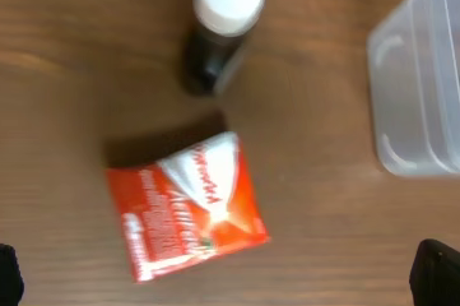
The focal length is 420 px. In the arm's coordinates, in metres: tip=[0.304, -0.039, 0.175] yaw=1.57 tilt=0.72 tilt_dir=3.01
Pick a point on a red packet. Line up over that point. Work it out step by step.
Red packet: at (186, 204)
Where the gripper would land: (174, 241)
Error right in the image ≈ 0.006 m
Error up in the image ≈ 0.021 m
Image right, in the arm's axes = (cos(yaw), sin(yaw)) = (cos(1.57), sin(1.57)) = (0.001, 1.000)
Image up, in the arm's axes = (-sin(yaw), cos(yaw)) = (-1.000, 0.001)
Move = error right * image right + error up * image up = 0.006 * (0.001, 1.000) + 0.021 * (-1.000, 0.001) = (-0.021, 0.006) m
Goal = tip + move = (0.304, -0.039) + (-0.021, 0.006) = (0.283, -0.033) m
Distance to move = sqrt((-0.021)^2 + 0.006^2) = 0.022 m
Lined up before the move (within 0.02 m)? 0.022 >= 0.02, so no
